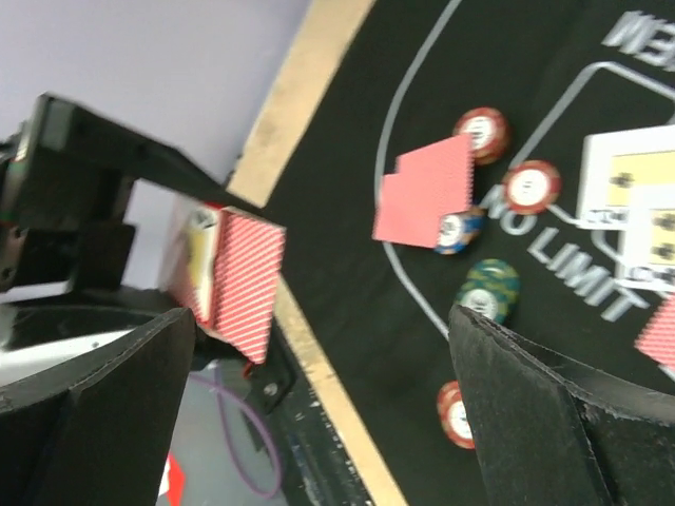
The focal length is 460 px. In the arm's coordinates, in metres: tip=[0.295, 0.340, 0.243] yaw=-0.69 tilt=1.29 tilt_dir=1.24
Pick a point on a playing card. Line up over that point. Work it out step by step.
Playing card: pixel (667, 239)
Going straight down, the gripper lands at: (595, 369)
Offset right in the picture ≈ 0.054 m
Offset up in the picture ≈ 0.070 m
Picture right, in the arm's axes = (cos(yaw), sin(yaw)) = (cos(-0.69), sin(-0.69)) = (0.771, -0.637)
Picture up, in the arm's axes = (-sin(yaw), cos(yaw)) = (0.637, 0.771)
Move = offset right × picture right + offset up × picture up = 0.054 × (0.771, -0.637) + 0.070 × (0.637, 0.771) = (0.086, 0.020) m
Target = tip + move = (0.295, 0.340) + (0.086, 0.020) = (0.381, 0.360) m
Length of the move = √(0.086² + 0.020²) = 0.088 m
Lined up to begin with (within 0.02 m)? 0.088 ≥ 0.02, so no
